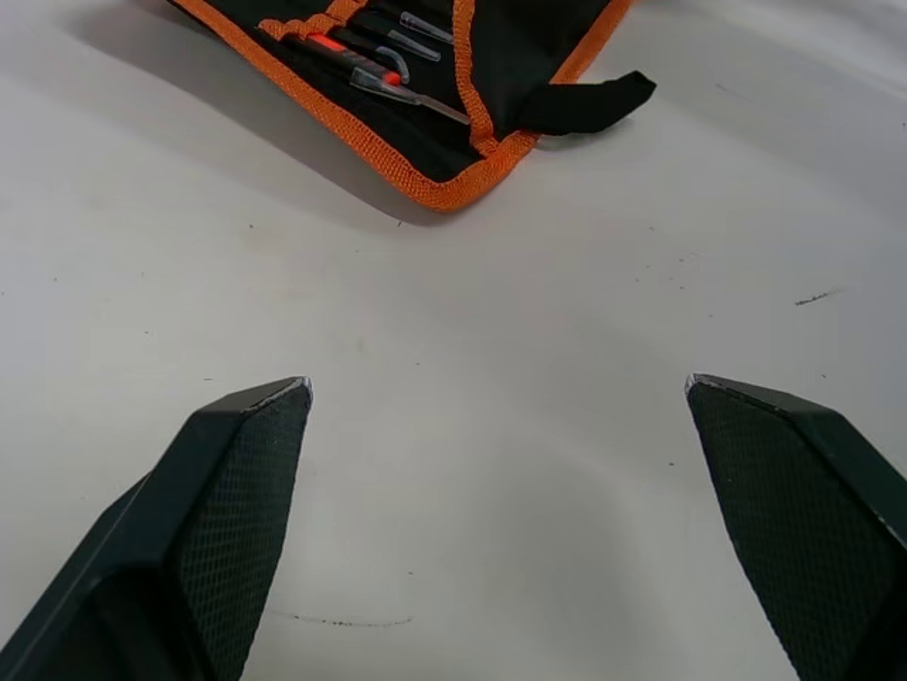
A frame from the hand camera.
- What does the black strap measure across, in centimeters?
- ~1.7 cm
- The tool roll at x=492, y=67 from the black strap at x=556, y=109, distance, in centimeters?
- ~2.8 cm
